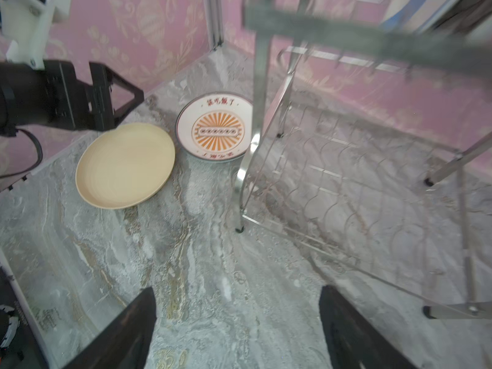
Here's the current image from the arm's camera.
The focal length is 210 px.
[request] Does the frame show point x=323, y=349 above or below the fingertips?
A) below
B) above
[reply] A
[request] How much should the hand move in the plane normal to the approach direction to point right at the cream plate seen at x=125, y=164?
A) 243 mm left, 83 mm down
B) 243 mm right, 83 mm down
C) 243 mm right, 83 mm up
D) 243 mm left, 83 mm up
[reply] A
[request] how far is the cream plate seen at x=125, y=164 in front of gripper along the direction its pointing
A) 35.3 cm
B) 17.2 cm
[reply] A
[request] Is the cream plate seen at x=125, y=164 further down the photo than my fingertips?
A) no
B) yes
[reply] A
